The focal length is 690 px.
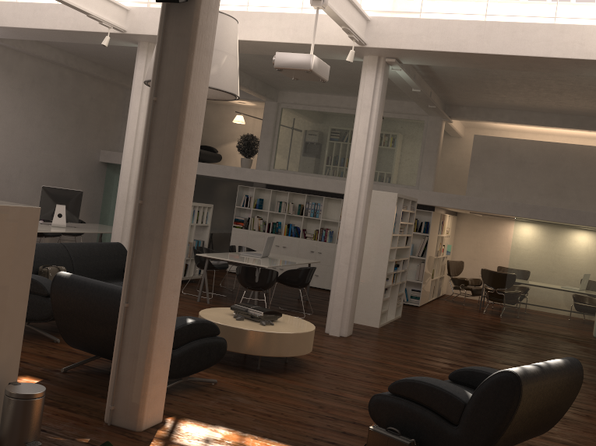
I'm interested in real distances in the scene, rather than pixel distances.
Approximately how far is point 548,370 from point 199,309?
810 centimetres

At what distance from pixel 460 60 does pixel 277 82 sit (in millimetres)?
7579

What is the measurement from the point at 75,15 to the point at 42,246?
216 inches

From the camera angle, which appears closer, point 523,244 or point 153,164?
point 153,164

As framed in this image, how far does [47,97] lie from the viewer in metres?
18.5

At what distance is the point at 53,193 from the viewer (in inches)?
617

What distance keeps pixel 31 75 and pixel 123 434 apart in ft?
45.7

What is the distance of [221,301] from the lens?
1435 centimetres

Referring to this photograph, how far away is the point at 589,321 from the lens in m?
16.2

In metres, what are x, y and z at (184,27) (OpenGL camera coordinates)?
(-1.03, 1.77, -6.23)

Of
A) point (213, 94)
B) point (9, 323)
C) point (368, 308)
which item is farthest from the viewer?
point (368, 308)

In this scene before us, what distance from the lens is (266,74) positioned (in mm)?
17317

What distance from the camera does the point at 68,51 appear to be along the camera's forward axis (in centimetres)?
1821

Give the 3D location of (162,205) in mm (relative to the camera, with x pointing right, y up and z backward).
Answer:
(-1223, 163, -6271)

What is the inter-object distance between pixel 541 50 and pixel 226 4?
6291mm

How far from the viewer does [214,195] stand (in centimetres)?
2482

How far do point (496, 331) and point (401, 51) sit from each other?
23.5 ft

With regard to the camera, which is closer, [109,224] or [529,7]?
[529,7]

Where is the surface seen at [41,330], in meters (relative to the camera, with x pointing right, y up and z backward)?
(-3.38, -1.42, -9.24)

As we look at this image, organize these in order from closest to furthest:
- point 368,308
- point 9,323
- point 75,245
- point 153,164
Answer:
1. point 9,323
2. point 153,164
3. point 75,245
4. point 368,308

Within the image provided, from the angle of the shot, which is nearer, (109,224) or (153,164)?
(153,164)

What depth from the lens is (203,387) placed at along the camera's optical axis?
801cm

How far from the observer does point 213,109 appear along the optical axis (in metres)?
24.9
